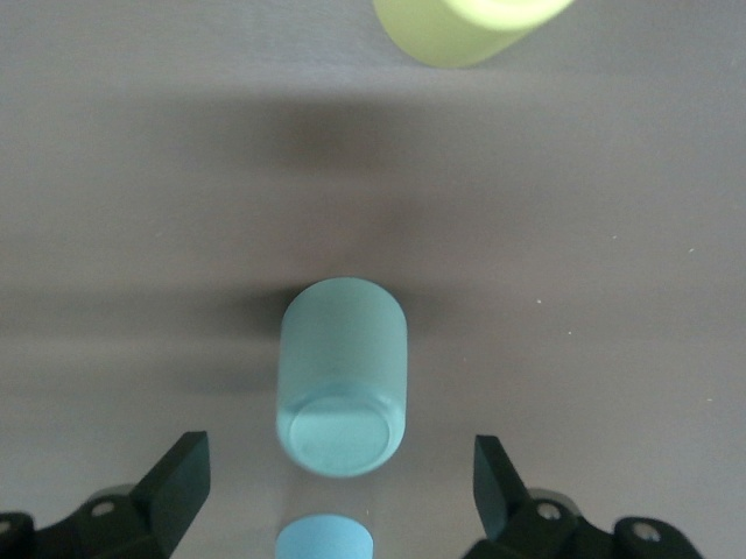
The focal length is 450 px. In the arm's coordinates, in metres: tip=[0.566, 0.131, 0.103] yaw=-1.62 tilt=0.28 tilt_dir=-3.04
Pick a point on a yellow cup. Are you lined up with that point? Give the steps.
Yellow cup: at (447, 34)
Spot straight below the gripper: (346, 404)
Error right in the picture ≈ 0.039 m
Error up in the picture ≈ 0.137 m
Picture right, in the arm's axes = (cos(yaw), sin(yaw)) = (cos(-1.62), sin(-1.62)) = (-0.049, -0.999)
Picture up, in the arm's axes = (-sin(yaw), cos(yaw)) = (0.999, -0.049)
Move = error right × picture right + error up × picture up = 0.039 × (-0.049, -0.999) + 0.137 × (0.999, -0.049) = (0.135, -0.046) m
Target = tip + move = (0.566, 0.131) + (0.135, -0.046) = (0.701, 0.085) m
Distance to move = √(0.135² + (-0.046)²) = 0.143 m
Lined up (within 0.02 m)? 0.143 ≥ 0.02, so no
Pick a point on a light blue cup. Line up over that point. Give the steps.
Light blue cup: at (343, 338)
Spot straight below the gripper: (346, 404)
Error right in the picture ≈ -0.001 m
Error up in the picture ≈ 0.012 m
Picture right, in the arm's axes = (cos(yaw), sin(yaw)) = (cos(-1.62), sin(-1.62)) = (-0.049, -0.999)
Picture up, in the arm's axes = (-sin(yaw), cos(yaw)) = (0.999, -0.049)
Move = error right × picture right + error up × picture up = -0.001 × (-0.049, -0.999) + 0.012 × (0.999, -0.049) = (0.012, 0.000) m
Target = tip + move = (0.566, 0.131) + (0.012, 0.000) = (0.578, 0.131) m
Distance to move = √(0.012² + 0.000²) = 0.012 m
Lined up already (within 0.02 m)? 0.012 < 0.02, so yes
